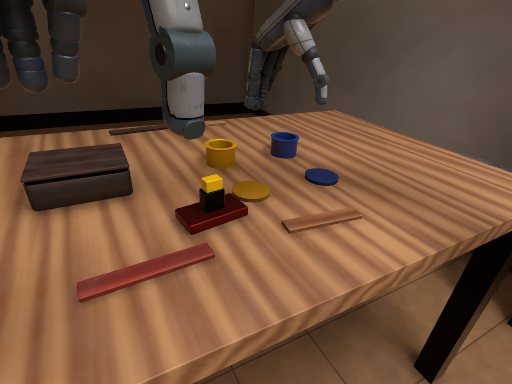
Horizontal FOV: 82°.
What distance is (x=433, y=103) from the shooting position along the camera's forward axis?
1.939 m

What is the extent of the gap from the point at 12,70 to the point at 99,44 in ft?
3.132

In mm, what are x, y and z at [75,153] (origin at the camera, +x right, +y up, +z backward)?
(-345, 74, -564)

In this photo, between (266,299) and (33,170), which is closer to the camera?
(266,299)

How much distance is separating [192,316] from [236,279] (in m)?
0.075

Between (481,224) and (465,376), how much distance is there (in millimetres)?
841

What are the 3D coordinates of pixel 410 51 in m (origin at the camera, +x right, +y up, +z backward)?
(1.053, 0.957, -2.010)

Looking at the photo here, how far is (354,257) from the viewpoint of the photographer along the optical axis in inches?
17.26

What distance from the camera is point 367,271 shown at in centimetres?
41.4

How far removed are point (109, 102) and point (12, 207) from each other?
12.577 ft

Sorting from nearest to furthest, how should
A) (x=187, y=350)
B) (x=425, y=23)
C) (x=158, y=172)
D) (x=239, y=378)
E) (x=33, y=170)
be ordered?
(x=187, y=350), (x=33, y=170), (x=158, y=172), (x=239, y=378), (x=425, y=23)

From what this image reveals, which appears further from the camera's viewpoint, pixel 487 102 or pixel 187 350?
pixel 487 102

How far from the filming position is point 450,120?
186.5 cm

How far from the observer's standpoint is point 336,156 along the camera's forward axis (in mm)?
798

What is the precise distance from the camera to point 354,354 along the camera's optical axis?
3.571ft

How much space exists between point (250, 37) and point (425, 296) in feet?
13.506

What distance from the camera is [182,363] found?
0.287 metres

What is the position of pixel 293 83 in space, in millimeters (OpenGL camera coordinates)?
(409, 1182, -3216)

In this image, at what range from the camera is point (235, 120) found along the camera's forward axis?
41.42 inches

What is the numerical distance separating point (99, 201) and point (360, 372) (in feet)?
3.353

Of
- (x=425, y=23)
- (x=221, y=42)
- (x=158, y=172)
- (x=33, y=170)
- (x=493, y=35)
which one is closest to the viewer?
(x=33, y=170)

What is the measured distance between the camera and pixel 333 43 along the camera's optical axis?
260.5cm

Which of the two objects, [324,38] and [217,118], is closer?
[324,38]
